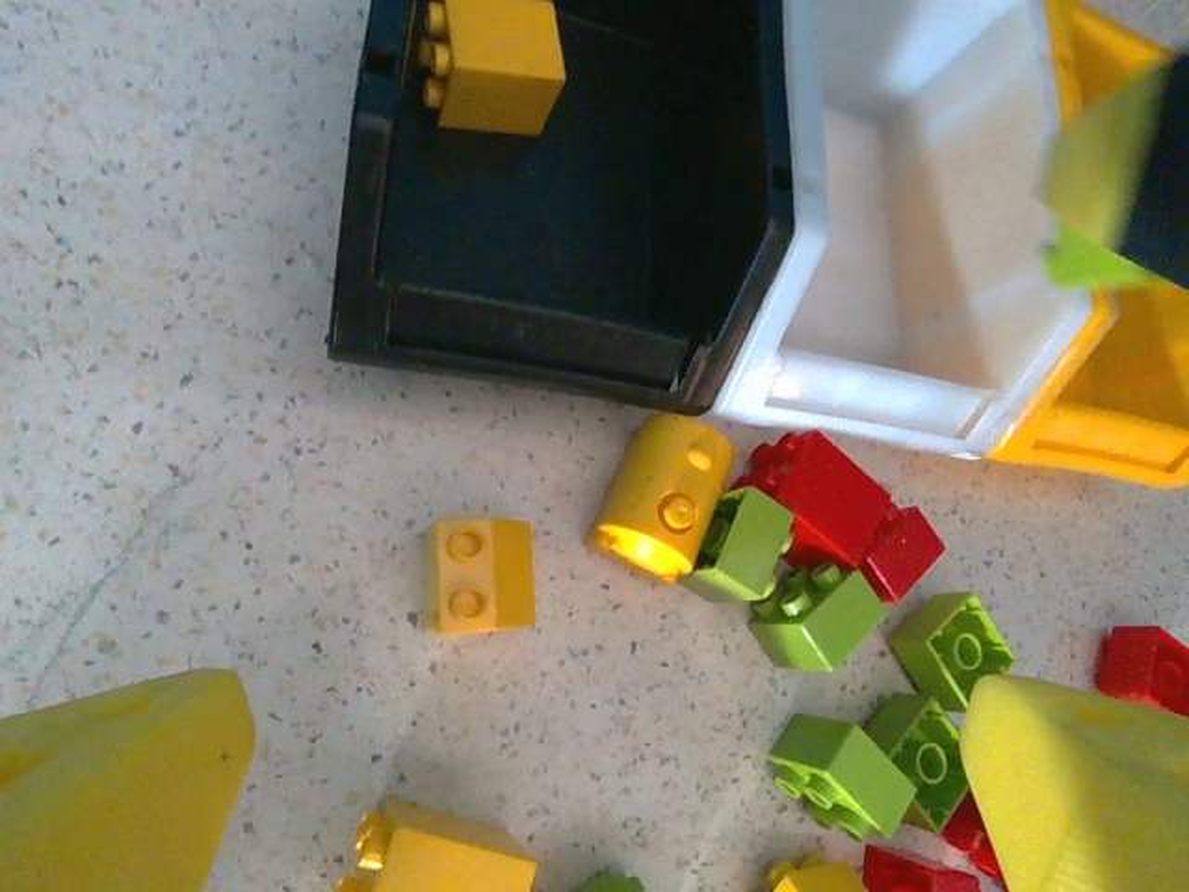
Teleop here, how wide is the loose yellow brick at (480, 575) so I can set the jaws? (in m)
0.033 m.

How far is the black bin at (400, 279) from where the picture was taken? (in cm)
19.5 cm.

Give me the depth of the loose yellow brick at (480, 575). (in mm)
200 mm.

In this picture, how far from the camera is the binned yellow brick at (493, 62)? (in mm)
234 mm.

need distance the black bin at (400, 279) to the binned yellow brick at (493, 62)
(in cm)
9.1 cm.

